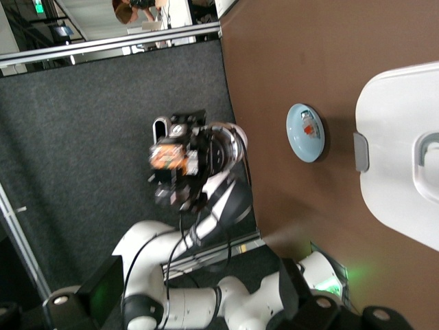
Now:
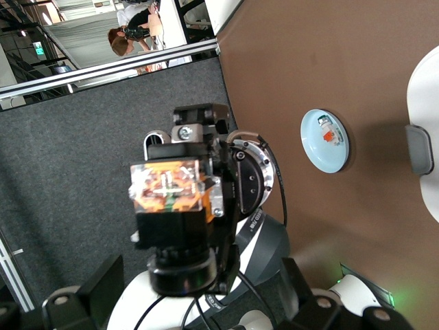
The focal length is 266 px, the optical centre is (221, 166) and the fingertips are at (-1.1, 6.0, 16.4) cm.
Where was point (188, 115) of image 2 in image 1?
[179, 118]
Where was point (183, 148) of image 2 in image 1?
[175, 139]
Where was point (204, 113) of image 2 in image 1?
[187, 118]
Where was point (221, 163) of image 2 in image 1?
[197, 145]
